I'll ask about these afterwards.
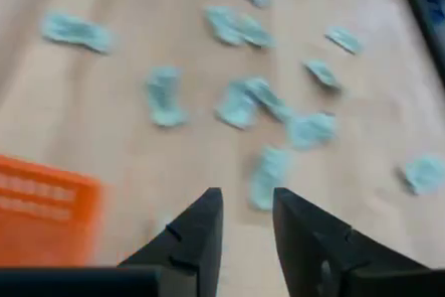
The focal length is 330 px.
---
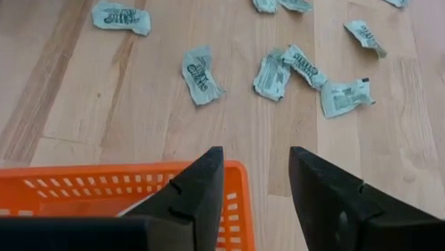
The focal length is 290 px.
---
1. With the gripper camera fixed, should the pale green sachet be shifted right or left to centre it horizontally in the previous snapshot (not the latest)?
right
